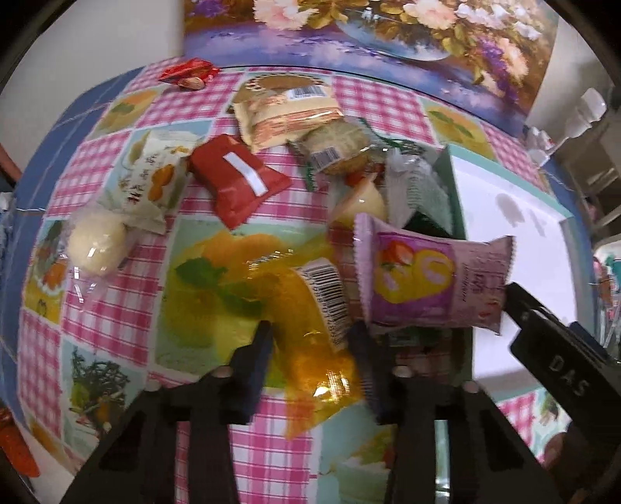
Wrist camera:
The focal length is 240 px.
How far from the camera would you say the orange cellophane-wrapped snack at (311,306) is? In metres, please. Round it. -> Around 0.11 m.
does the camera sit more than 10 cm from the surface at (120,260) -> Yes
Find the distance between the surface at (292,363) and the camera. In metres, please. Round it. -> I'd say 0.11 m.
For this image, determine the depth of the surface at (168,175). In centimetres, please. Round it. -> 15 cm or so.
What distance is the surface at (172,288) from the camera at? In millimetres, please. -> Maybe 152 mm.
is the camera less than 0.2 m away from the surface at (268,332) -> Yes
